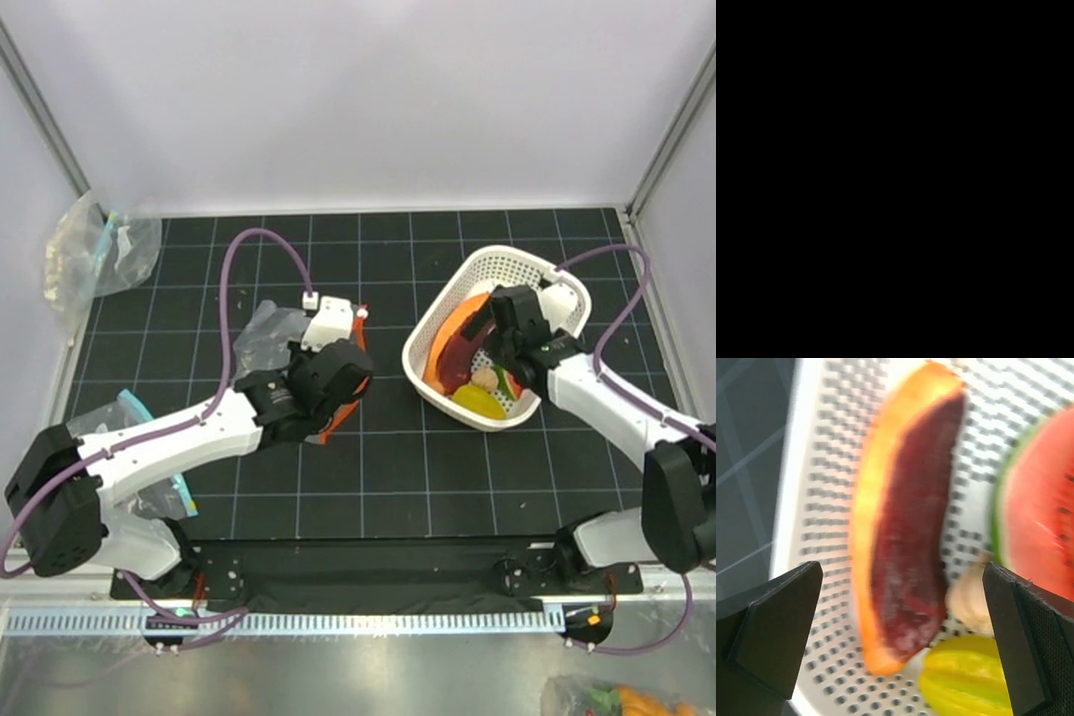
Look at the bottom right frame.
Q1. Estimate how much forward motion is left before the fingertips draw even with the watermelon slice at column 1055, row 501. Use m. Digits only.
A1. 0.058

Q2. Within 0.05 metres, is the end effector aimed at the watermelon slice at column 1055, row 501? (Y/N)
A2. N

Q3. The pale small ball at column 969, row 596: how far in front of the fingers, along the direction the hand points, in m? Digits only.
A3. 0.018

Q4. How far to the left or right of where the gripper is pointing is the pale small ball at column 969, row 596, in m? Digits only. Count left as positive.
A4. -0.047

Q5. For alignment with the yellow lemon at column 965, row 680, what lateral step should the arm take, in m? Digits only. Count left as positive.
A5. -0.043

